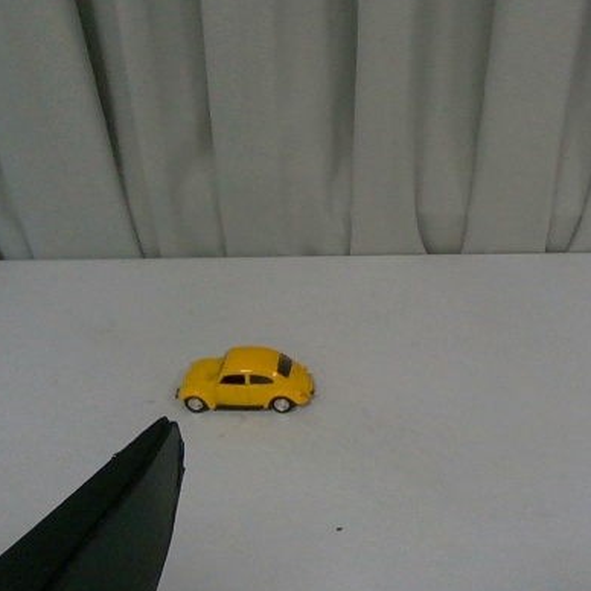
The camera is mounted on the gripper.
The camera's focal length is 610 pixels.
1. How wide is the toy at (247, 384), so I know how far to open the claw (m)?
0.046 metres
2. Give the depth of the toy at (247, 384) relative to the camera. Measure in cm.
45.3 centimetres
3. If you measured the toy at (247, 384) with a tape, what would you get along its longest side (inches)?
3.9 inches
